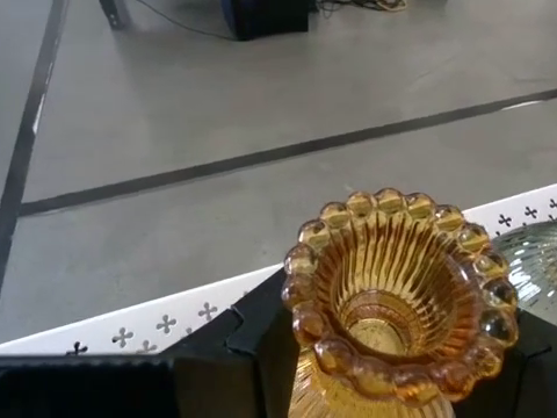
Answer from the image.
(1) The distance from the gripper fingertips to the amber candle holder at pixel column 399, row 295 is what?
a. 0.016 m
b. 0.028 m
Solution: a
